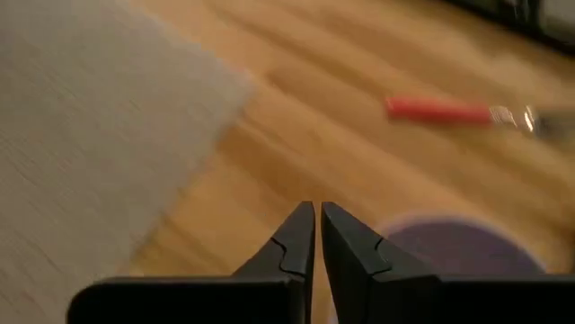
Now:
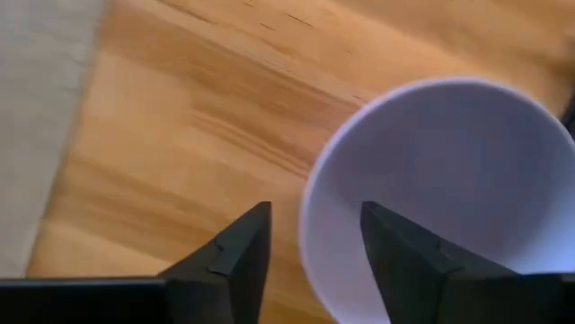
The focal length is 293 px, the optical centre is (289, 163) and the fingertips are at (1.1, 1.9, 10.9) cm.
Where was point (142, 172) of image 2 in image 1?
[213, 243]
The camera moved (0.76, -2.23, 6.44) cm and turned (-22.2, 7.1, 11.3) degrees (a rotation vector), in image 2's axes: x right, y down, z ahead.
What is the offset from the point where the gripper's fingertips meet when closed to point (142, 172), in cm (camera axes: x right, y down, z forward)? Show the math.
In image 1: (213, 243)
Lens distortion: small
Corrected for the turn = (213, 243) rotated by (22.2, -7.1, -11.3) degrees = (183, 146)
Disparity in x = 183 - 142 = 41 px
Pixels from centre = 183 - 289 = -106 px
Depth = (focal length * move right - pixels from centre * move ahead) / disparity = (293 * 0.76 - (-106) * 6.44) / 41 = (222.68 - (-682.64)) / 41 = 905.32 / 41 = 22.1 cm
Right of the camera = (x - centre x) * depth / focal length = (142 - 289) * 22.1 / 293 = -11.1 cm
Down from the camera = (y - centre y) * depth / focal length = (172 - 163) * 22.1 / 293 = 0.7 cm
From the fingertips = (right, down, depth) - fingertips = (-11.1, 0.7, 22.1) - (1.1, 1.9, 10.9) = (-12.2, -1.2, 11.2) cm
Would closing now pinch that exact spot? no
